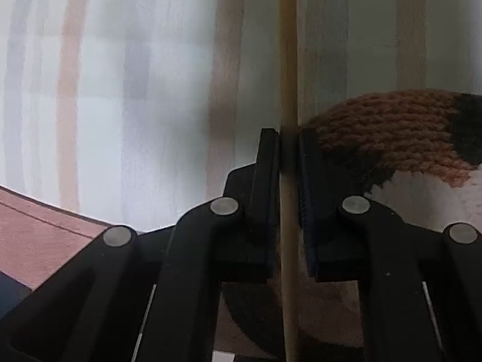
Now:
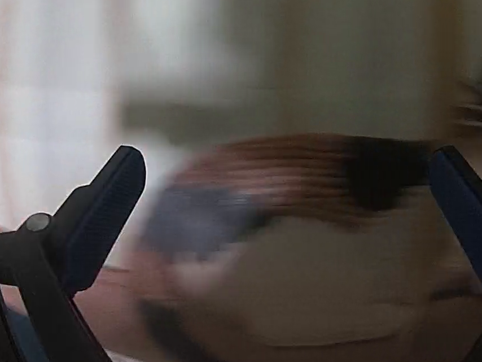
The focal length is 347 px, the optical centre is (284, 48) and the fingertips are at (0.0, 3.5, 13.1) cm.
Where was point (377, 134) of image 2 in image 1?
[477, 92]
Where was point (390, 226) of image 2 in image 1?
out of view
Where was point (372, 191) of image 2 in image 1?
[473, 146]
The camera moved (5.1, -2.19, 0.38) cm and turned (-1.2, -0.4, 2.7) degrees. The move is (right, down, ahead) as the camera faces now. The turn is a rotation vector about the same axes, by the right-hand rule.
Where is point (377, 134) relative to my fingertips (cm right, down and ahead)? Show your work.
In image 1: (477, 92)
Lens distortion: too large to triangulate
Depth by eye ≈ 13.4 cm
Right of the camera ≈ 3.8 cm
Down from the camera ≈ 3.5 cm
From the fingertips = (right, down, depth) - fingertips = (3.8, 3.5, 13.4) - (0.0, 3.5, 13.1) = (3.8, 0.0, 0.3) cm
Would closing now pinch that exact spot? maybe
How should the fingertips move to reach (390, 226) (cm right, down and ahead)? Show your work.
In image 1: out of view, so can't triangulate
Depth by eye ≈ 12.9 cm
Right of the camera ≈ 4.5 cm
Down from the camera ≈ 7.6 cm
From the fingertips = (right, down, depth) - fingertips = (4.5, 7.6, 12.9) - (0.0, 3.5, 13.1) = (4.5, 4.1, -0.2) cm
Would closing now pinch that exact spot? no
